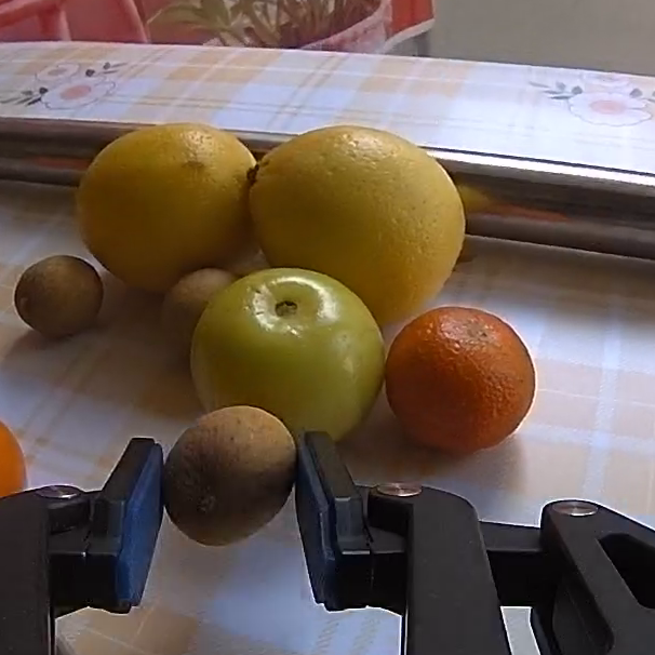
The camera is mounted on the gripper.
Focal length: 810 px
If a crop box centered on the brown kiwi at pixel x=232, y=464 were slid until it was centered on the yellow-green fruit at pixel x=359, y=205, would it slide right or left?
Right.
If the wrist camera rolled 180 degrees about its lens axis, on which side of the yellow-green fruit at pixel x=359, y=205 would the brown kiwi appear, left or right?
Right.
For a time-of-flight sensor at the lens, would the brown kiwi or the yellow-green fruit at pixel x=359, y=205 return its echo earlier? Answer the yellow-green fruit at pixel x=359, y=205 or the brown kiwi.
The brown kiwi.
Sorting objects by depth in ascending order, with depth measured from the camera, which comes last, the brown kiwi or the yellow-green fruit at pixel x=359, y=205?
The yellow-green fruit.
